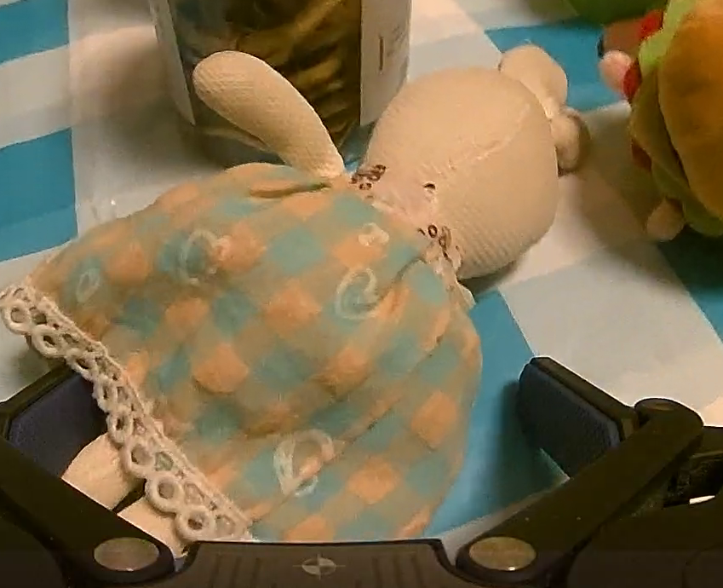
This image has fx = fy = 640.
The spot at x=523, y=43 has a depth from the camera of 24.1 cm.
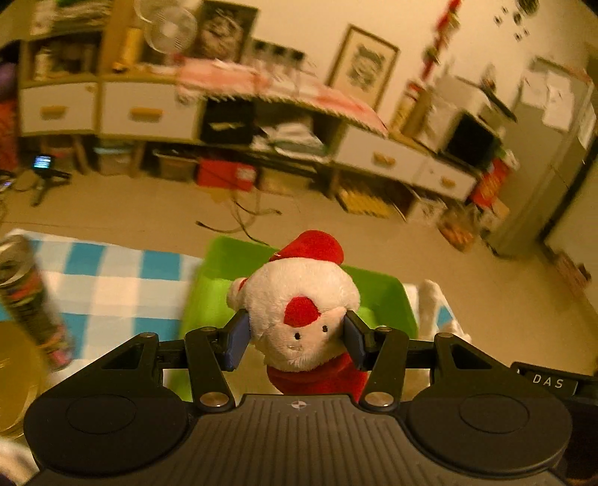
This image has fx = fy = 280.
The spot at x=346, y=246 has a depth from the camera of 107.7 cm.
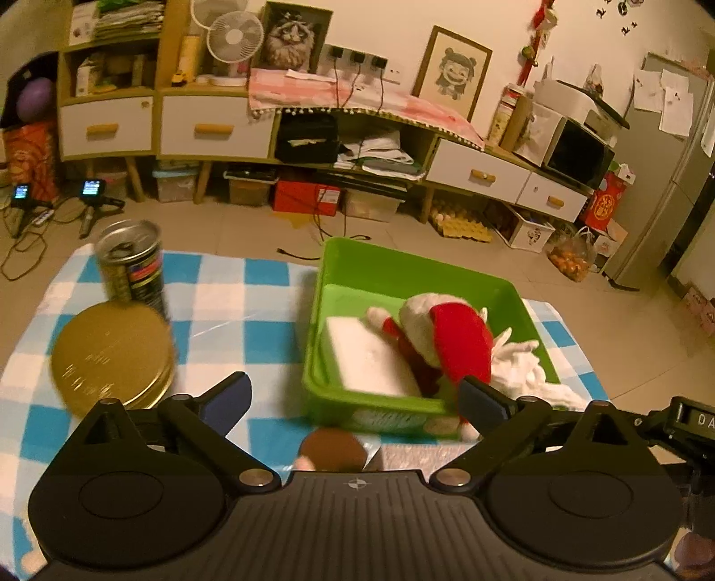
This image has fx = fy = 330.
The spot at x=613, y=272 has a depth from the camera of 156.7 cm.
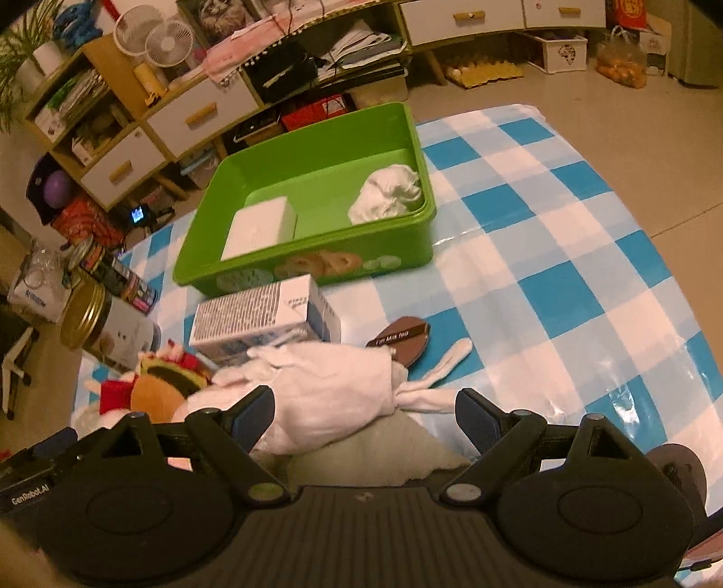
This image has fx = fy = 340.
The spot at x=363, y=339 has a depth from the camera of 27.1 cm.
